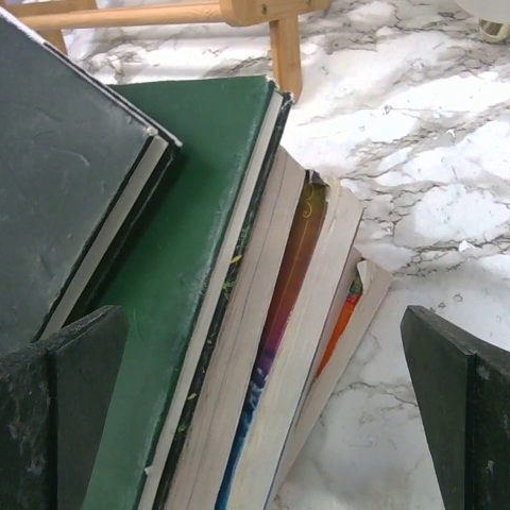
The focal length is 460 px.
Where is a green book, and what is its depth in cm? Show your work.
Pixel: (223, 114)
Opposite edges: (168, 455), (202, 80)
Span in pixels = √((202 - 168)² + (455 - 80)²) = 377 px
Real span ≈ 14.2 cm
Depth = focal length · real span / span in pixels = 460 · 14.2 / 377 = 17.3 cm
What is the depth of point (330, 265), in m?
0.236
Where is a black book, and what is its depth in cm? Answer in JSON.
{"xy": [14, 159], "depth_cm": 17.7}
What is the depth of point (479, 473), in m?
0.093
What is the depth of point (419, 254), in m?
0.336
